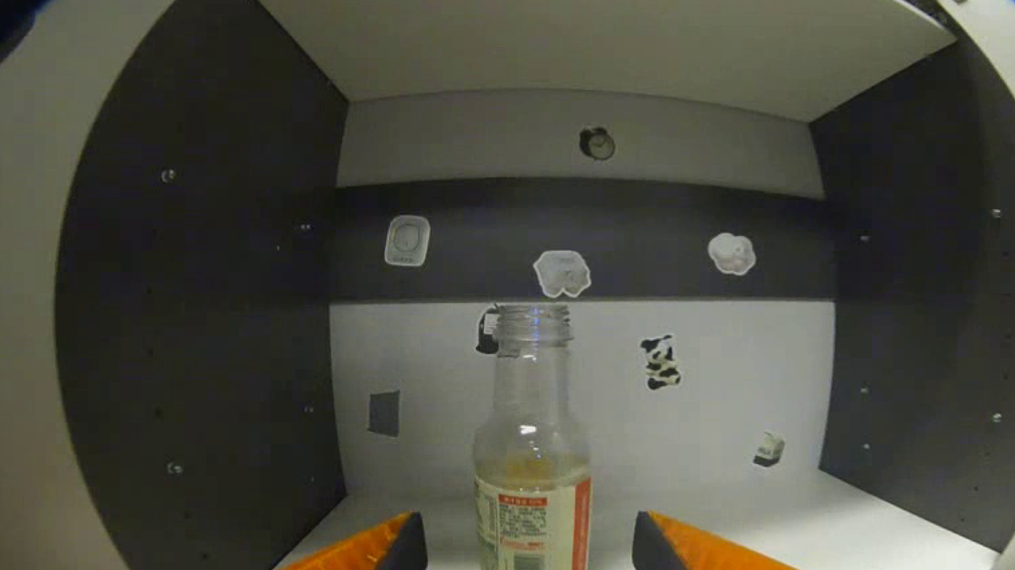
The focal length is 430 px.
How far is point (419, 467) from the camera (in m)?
0.351
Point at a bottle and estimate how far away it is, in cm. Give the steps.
Location: (531, 467)
Endpoints: (474, 466), (589, 460)
Apparent size = sqrt((589 - 474)^2 + (466 - 460)^2) = 115 px
True size ≈ 5.5 cm
Depth = focal length * true size / apparent size = 430 * 5.5 / 115 = 20.6 cm
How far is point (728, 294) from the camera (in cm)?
34.6
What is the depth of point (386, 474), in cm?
35.3
